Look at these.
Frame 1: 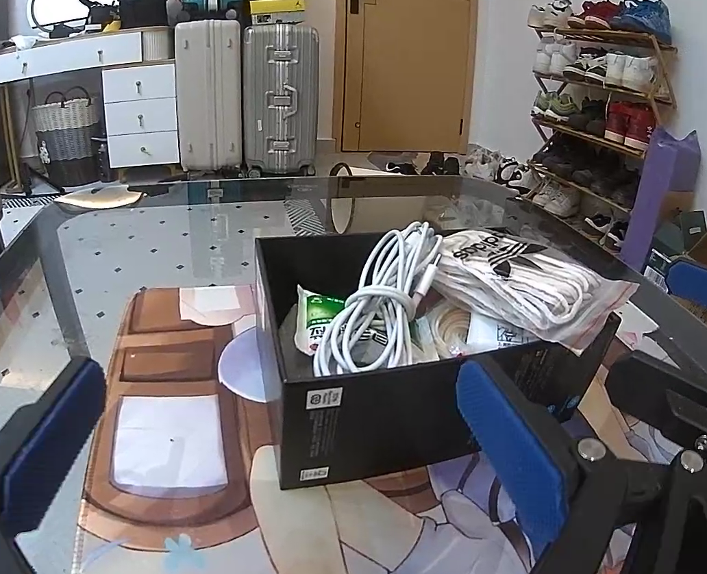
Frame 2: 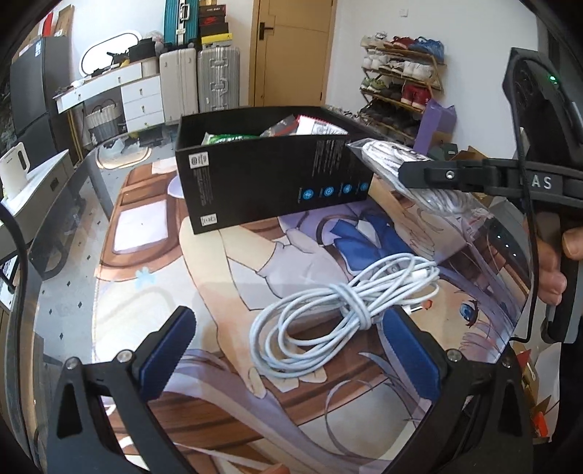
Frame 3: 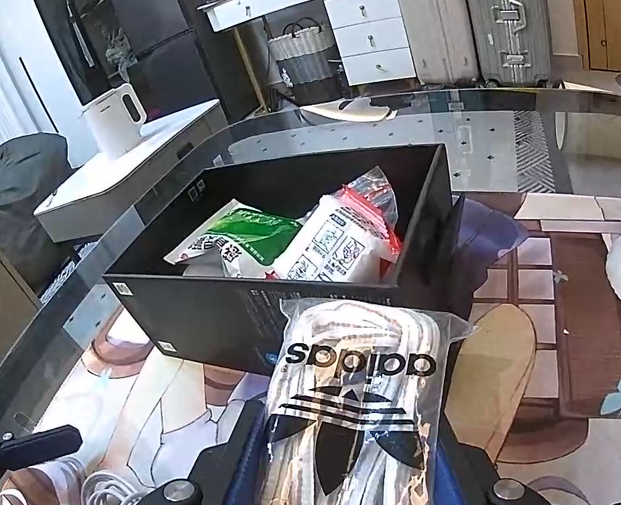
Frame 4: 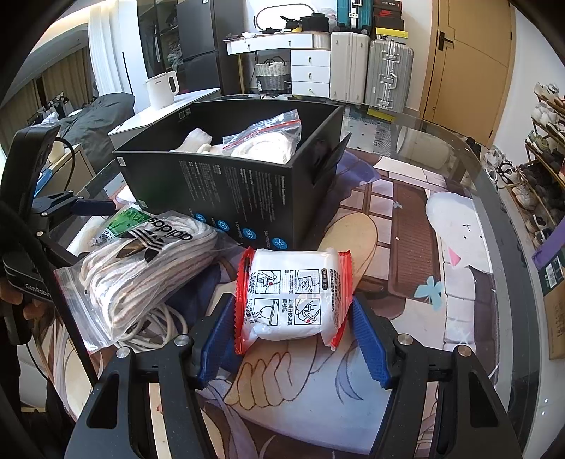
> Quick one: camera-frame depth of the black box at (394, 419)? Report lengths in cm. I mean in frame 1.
17.0 cm.
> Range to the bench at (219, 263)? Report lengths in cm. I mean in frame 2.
15.7 cm.
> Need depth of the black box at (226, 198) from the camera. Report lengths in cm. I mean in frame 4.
12.1 cm.
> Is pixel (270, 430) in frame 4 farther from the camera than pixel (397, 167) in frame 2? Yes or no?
No.
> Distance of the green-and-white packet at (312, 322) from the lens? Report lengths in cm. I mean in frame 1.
21.0 cm.
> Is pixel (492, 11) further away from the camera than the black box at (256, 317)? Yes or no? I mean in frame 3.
Yes.
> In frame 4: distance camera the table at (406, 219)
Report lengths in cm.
17.3 cm.
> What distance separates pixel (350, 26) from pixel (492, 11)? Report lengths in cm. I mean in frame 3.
65.9 cm.
